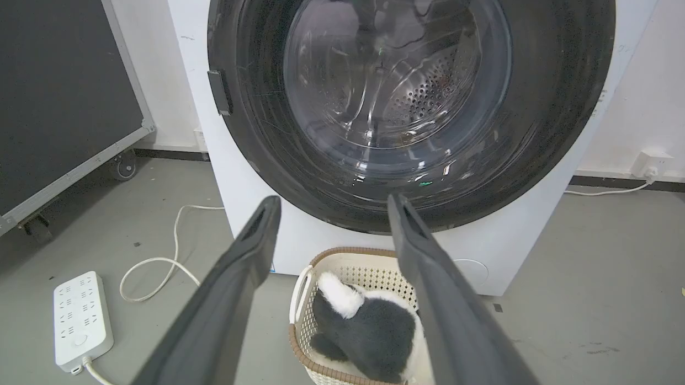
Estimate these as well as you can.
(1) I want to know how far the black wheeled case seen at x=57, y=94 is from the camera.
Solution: Roughly 71.6cm from the viewpoint.
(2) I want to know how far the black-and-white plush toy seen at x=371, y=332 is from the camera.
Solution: Roughly 45.5cm from the viewpoint.
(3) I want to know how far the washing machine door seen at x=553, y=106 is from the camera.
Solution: Roughly 32.1cm from the viewpoint.
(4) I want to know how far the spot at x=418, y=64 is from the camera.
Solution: Roughly 37.9cm from the viewpoint.
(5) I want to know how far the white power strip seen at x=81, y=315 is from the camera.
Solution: Roughly 56.9cm from the viewpoint.
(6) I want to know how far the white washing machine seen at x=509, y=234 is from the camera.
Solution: Roughly 49.1cm from the viewpoint.
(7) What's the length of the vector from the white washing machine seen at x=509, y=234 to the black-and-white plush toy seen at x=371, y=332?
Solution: Close to 30.4cm.
